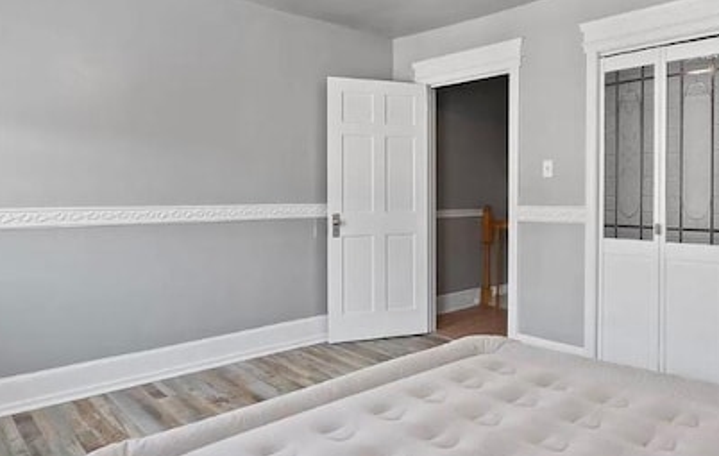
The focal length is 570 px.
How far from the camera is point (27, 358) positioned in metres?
3.27

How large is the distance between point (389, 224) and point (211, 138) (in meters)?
1.45

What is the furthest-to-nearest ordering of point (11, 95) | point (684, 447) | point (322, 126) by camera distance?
point (322, 126) → point (11, 95) → point (684, 447)

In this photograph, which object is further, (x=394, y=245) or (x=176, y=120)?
(x=394, y=245)

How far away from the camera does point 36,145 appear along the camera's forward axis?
3210mm

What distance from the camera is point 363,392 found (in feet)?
5.75

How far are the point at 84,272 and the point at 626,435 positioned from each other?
301 centimetres

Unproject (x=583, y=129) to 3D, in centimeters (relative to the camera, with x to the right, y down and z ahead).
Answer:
(142, -62, 348)

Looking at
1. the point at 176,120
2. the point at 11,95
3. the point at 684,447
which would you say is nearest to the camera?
the point at 684,447

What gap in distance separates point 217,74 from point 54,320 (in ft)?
5.71

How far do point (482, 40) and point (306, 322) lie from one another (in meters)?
2.45

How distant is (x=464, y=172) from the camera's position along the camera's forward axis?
5.58 meters

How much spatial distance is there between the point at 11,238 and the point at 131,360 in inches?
37.5

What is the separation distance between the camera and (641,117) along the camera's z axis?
326 cm

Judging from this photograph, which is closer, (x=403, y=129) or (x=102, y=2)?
(x=102, y=2)

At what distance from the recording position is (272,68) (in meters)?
4.09

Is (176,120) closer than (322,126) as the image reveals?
Yes

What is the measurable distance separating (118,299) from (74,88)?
4.02 feet

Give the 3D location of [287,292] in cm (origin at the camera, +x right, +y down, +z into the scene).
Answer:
(-51, 46, 427)

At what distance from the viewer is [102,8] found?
335 centimetres

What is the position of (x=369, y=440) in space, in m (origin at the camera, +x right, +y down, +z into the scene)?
(0.03, 0.50, 1.40)

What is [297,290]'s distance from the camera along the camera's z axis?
14.2 ft

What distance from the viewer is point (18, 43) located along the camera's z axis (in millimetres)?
3113
